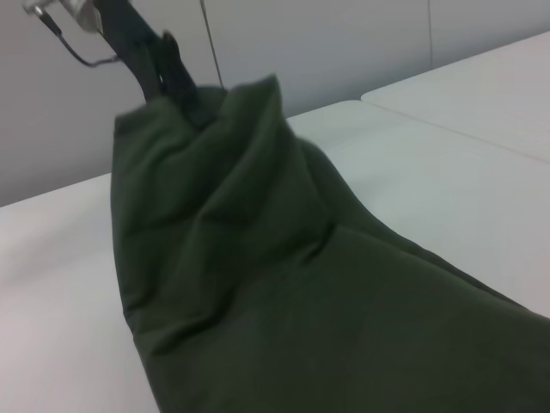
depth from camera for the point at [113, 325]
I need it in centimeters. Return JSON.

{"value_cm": 45}

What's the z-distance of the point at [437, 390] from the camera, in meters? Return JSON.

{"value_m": 0.31}

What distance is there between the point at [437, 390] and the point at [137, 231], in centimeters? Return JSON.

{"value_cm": 27}

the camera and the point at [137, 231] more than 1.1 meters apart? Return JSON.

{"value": false}

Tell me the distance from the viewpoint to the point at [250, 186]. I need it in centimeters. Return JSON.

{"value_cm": 46}

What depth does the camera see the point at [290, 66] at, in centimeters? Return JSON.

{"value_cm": 90}

